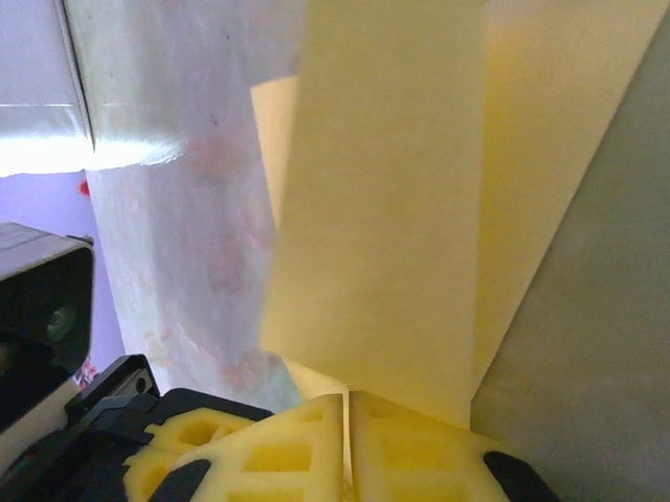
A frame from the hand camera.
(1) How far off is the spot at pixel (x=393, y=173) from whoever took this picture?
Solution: Roughly 7.4 cm
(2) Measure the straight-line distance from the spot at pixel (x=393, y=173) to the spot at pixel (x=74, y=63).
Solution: Roughly 43.8 cm
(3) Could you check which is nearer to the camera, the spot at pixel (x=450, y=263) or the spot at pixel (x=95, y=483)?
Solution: The spot at pixel (x=450, y=263)
